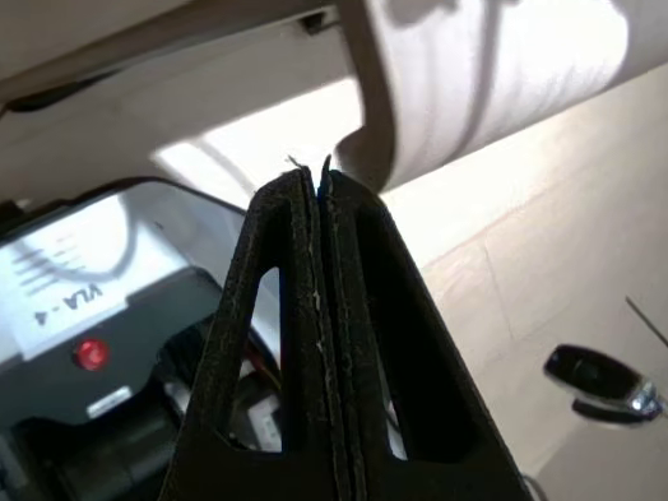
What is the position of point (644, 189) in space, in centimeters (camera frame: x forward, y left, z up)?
(165.4, -57.3, 11.7)

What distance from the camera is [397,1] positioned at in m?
0.256

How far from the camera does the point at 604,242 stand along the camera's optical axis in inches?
63.50

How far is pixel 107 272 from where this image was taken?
64.4 cm

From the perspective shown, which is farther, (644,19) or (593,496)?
(593,496)

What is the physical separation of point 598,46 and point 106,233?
42.6 centimetres

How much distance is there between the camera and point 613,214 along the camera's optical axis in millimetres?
1614

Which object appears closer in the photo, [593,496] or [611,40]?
[611,40]

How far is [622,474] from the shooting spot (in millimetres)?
1730

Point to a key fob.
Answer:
[590,376]

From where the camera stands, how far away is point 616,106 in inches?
61.73

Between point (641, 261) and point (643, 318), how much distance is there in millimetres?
110

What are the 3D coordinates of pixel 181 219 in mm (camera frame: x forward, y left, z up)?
(671, 125, 25)

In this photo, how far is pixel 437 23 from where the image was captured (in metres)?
0.266

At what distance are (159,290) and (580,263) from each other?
1.078 m

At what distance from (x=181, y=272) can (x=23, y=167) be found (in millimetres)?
358

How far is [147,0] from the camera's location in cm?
99.2
